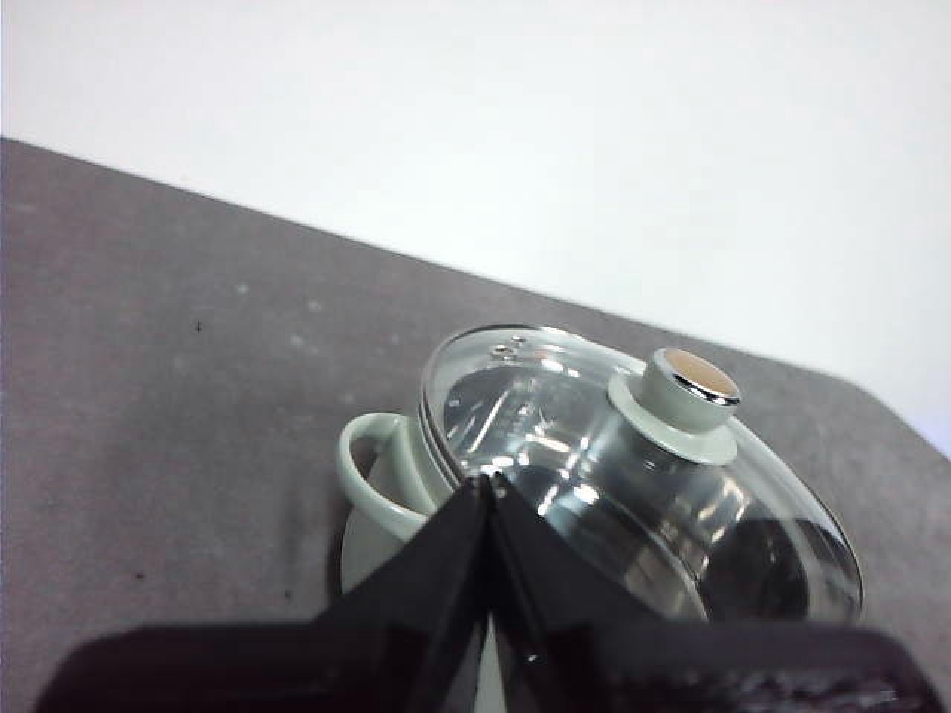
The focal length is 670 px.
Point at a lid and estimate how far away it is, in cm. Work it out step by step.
Pixel: (629, 452)
Edges: (450, 340), (861, 598)
Span in the image = sqrt((861 - 450)**2 + (598 - 340)**2) = 485 px
Real span ~ 24.2 cm
Depth = focal length * real span / span in the image = 670 * 24.2 / 485 = 33.4 cm
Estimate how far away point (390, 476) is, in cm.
30.5
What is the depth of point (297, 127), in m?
0.723
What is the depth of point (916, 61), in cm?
84.3
